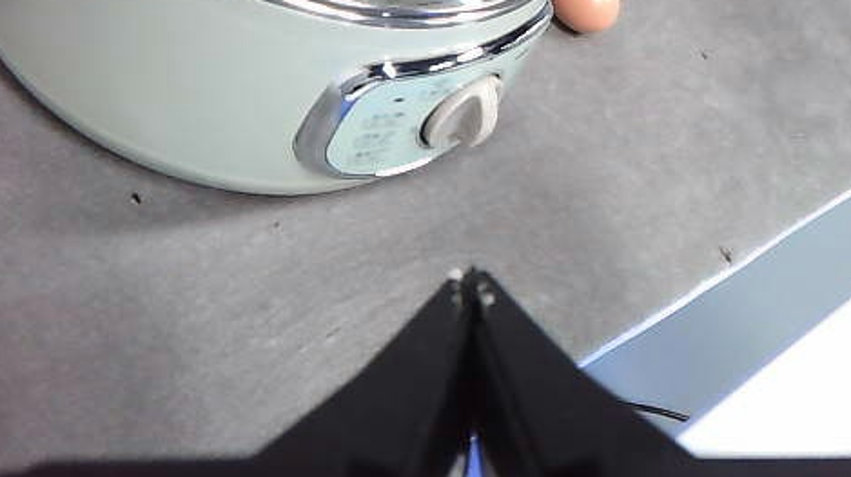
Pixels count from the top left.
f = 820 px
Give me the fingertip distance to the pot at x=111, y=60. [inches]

approx. 8.2in

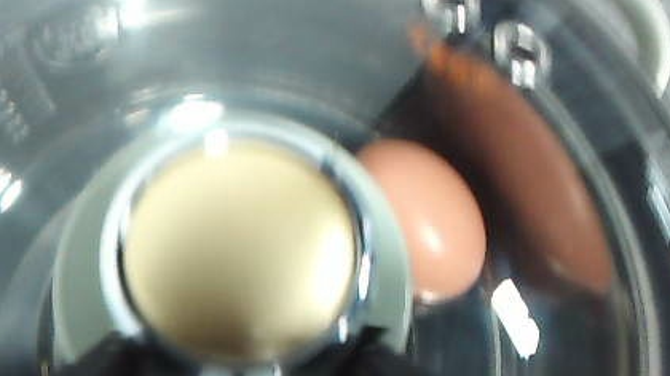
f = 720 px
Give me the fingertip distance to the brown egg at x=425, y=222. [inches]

approx. 4.3in

